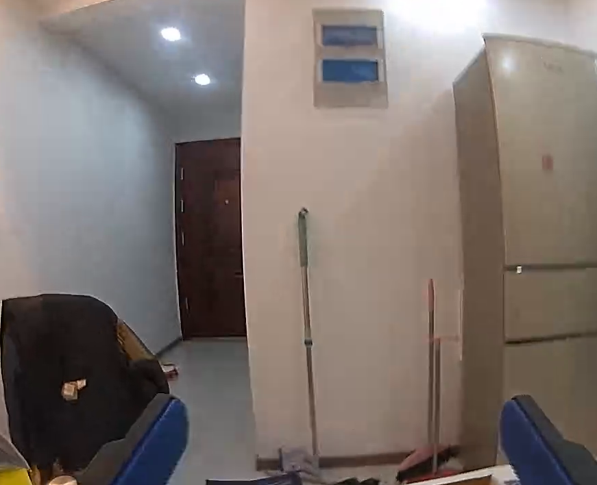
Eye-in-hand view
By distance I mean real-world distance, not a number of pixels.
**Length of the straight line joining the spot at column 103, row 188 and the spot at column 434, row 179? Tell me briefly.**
Estimated: 7.8 ft.

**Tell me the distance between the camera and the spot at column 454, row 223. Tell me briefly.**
Approximately 5.7 ft.

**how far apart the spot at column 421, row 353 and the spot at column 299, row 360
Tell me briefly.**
Close to 1.7 ft.

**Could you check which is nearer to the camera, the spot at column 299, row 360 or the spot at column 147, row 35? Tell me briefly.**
The spot at column 299, row 360.

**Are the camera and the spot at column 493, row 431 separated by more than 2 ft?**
yes

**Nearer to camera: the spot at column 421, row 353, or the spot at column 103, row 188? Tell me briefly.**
I'd say the spot at column 421, row 353.

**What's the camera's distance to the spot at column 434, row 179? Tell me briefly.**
Roughly 5.7 ft from the viewpoint.

